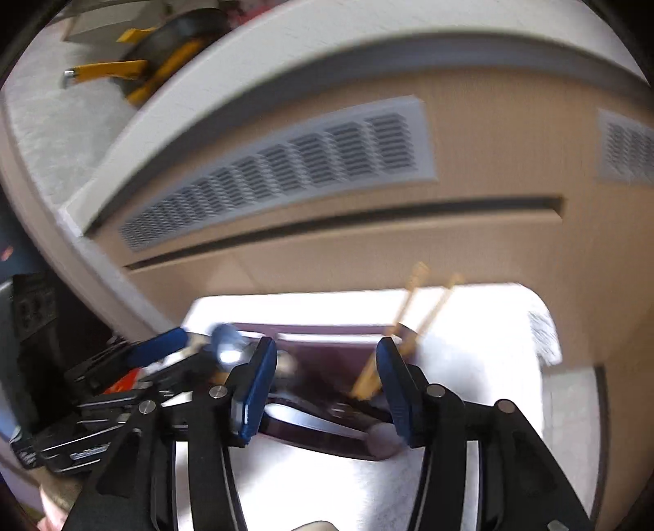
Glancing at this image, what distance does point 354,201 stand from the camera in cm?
24.7

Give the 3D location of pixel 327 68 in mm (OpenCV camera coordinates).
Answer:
(1, -169, 152)

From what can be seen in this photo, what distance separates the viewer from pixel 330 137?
20.1 cm

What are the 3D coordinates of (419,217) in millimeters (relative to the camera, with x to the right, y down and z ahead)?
(99, -63, 247)

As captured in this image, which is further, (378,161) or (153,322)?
(153,322)

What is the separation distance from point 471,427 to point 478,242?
9.04 inches

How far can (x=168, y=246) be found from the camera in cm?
39.1

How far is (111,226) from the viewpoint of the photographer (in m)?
0.40

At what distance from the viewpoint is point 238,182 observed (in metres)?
0.26

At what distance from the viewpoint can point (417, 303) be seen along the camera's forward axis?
295 millimetres

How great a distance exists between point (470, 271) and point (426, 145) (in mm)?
164

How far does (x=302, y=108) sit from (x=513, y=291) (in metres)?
0.31

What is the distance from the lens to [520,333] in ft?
0.69

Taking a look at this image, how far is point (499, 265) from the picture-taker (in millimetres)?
250

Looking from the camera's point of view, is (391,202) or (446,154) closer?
(446,154)

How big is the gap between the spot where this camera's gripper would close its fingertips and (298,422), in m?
0.09

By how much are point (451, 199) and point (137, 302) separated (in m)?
0.82

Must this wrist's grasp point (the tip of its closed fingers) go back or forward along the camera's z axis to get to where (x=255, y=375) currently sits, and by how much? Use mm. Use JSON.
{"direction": "back", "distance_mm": 38}

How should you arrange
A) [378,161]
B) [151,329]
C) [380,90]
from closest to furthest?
[380,90], [378,161], [151,329]

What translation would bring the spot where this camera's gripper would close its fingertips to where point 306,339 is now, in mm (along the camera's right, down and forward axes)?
(-15, 10, 58)

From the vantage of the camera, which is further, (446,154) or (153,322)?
(153,322)

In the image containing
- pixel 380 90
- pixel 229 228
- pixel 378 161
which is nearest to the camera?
pixel 380 90

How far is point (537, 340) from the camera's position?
8.74 inches

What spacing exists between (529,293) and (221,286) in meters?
0.50

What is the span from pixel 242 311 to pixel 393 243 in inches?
10.42

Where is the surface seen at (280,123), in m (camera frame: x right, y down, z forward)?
(-0.042, -0.143, 0.199)

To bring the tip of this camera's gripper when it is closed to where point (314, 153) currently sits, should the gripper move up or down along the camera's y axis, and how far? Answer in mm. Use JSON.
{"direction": "up", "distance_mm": 153}
